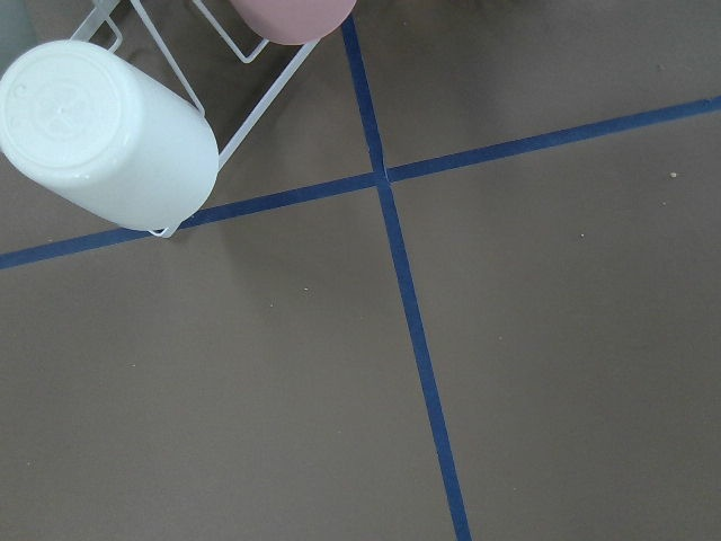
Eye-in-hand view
Which one is closer up, the surface at <103, 56> or the surface at <309, 133>?
Answer: the surface at <103, 56>
Give an estimate of the distance between the surface at <564, 389> and the surface at <103, 56>. Give it in cm.
Answer: ~33 centimeters
So how far away from us is the surface at <202, 23> in this picture, in cm?
Answer: ~36 centimeters
What's the camera's distance to the surface at <588, 383>, in cm?
Answer: ~36 centimeters
